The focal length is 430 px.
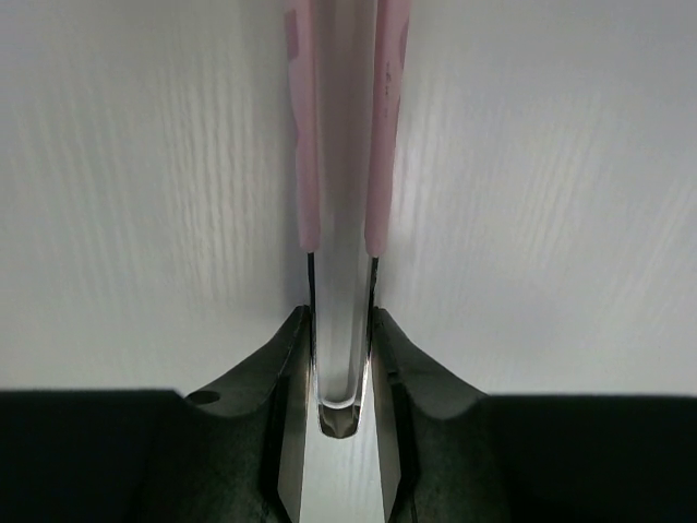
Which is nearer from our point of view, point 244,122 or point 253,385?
point 253,385

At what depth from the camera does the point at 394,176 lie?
128 millimetres

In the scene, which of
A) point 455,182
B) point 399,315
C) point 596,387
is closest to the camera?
point 455,182

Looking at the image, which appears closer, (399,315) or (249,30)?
(249,30)

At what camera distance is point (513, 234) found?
141mm

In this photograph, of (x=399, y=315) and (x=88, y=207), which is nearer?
(x=88, y=207)

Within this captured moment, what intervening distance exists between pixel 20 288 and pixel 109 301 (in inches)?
1.09

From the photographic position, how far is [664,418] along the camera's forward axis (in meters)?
0.033

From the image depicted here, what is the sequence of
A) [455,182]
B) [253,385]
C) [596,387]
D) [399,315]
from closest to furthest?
[253,385] → [455,182] → [399,315] → [596,387]

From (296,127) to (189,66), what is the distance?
0.102 ft

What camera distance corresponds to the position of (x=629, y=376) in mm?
178

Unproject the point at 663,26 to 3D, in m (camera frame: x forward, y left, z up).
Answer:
(0.113, -0.084, 0.063)

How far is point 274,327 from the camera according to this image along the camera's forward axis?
6.03 inches

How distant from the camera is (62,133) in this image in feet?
0.380

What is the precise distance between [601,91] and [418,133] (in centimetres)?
5.3

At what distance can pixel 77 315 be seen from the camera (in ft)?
0.475

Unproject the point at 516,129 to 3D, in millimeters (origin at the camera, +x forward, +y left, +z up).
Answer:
(124, -49, 39)

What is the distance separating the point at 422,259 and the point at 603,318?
7.9cm

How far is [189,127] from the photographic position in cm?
11.8

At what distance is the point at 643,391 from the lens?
184 millimetres

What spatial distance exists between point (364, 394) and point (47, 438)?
0.148 metres

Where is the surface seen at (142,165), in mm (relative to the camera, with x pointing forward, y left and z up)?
(122, 59, 28)

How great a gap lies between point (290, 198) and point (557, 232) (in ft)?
0.292
